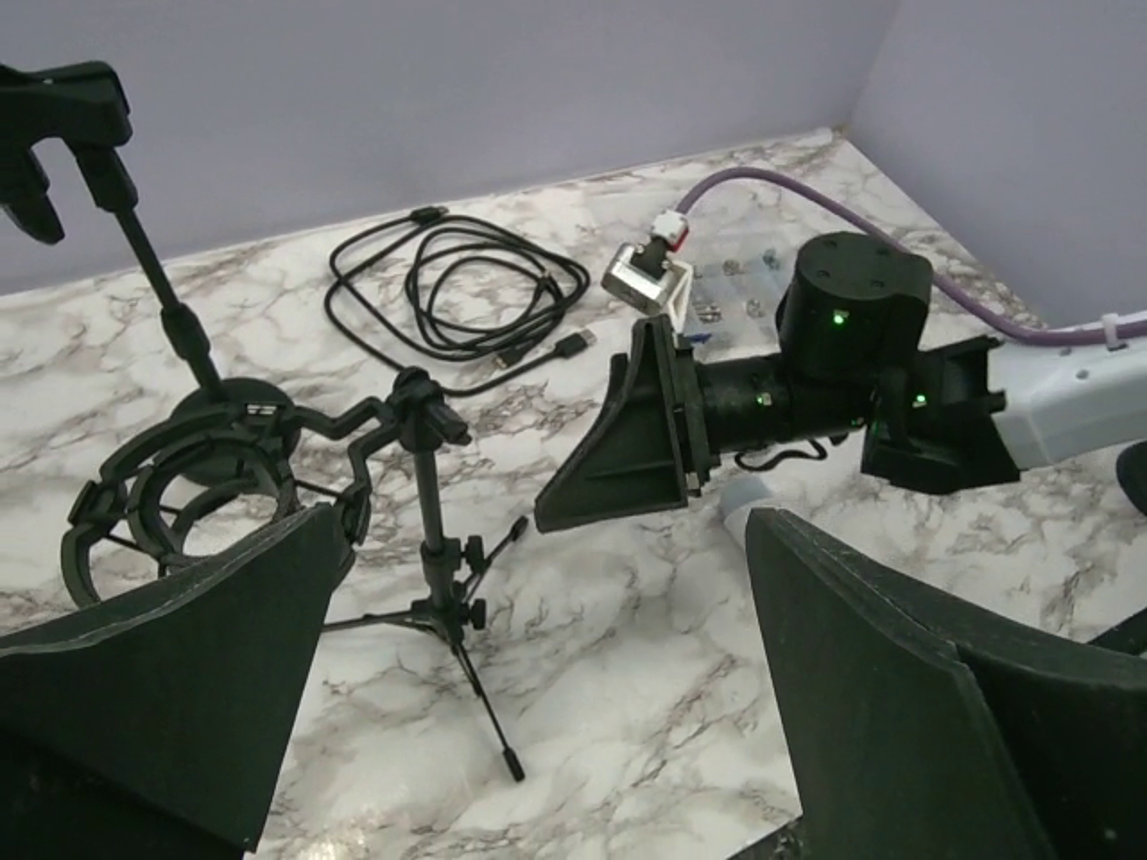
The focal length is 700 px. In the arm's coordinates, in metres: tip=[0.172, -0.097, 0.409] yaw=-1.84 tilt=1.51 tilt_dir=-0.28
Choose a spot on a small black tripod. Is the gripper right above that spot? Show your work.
Small black tripod: pixel (432, 425)
Spot straight below the gripper: (506, 817)
Gap right in the image ≈ -0.041 m
Gap up in the image ≈ 0.097 m
Image right, in the arm's axes = (cos(yaw), sin(yaw)) = (cos(-1.84), sin(-1.84)) = (-0.266, -0.964)
Image up, in the arm's axes = (-sin(yaw), cos(yaw)) = (0.964, -0.266)
Move = gap right · image right + gap up · image up = -0.041 · (-0.266, -0.964) + 0.097 · (0.964, -0.266) = (0.104, 0.014) m
Goal = tip + move = (0.172, -0.097) + (0.104, 0.014) = (0.276, -0.083) m
Length of the move = √(0.104² + 0.014²) = 0.105 m
Lined up (within 0.02 m)? 0.105 ≥ 0.02, so no
